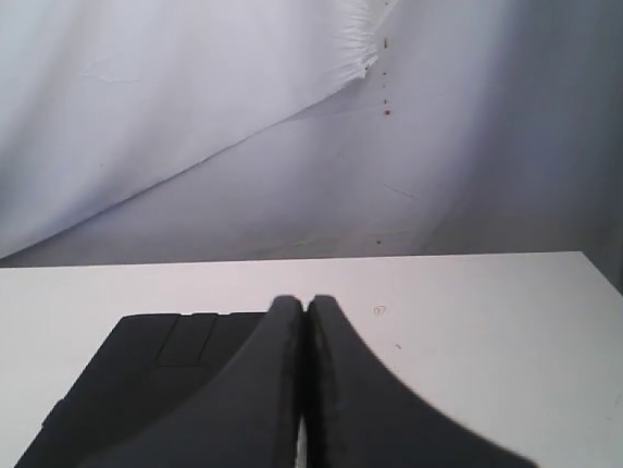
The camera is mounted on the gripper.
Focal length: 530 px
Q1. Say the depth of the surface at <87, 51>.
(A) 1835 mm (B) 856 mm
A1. (B)

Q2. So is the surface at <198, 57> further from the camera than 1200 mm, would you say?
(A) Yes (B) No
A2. (B)

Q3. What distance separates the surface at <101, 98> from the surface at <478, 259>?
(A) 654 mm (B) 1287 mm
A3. (A)

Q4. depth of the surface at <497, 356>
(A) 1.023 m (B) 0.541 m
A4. (B)

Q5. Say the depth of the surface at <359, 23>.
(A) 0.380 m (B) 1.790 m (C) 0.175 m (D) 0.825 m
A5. (D)

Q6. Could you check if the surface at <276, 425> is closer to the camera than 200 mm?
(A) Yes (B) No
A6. (A)

